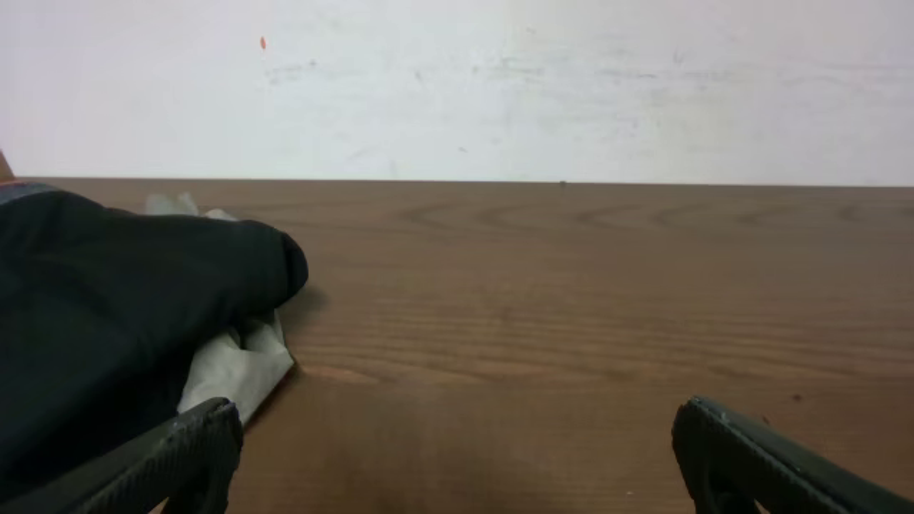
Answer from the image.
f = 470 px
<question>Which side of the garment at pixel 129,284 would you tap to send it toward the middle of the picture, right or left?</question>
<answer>Left.</answer>
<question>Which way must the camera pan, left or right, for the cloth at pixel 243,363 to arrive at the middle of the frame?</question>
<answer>Left.</answer>
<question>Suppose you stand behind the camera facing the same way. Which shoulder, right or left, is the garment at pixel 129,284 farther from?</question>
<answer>Right.</answer>
